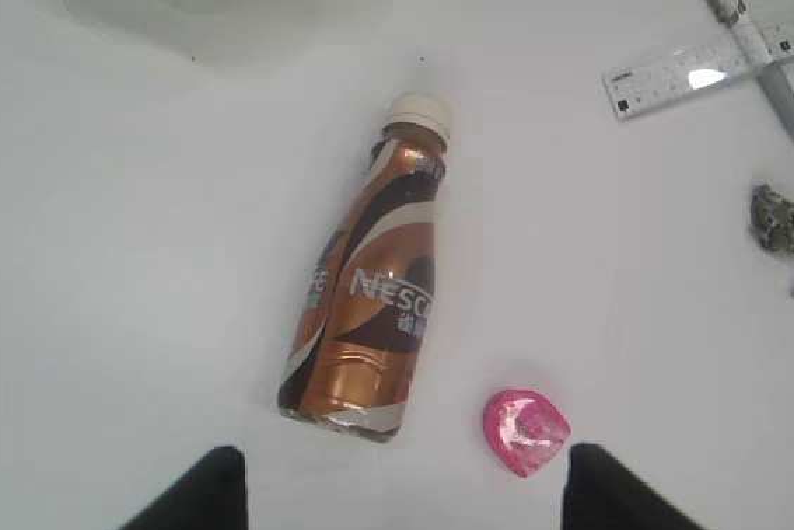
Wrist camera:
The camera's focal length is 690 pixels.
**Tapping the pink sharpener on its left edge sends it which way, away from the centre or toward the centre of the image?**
Away from the centre.

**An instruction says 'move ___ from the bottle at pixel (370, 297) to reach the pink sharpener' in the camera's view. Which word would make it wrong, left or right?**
Left.

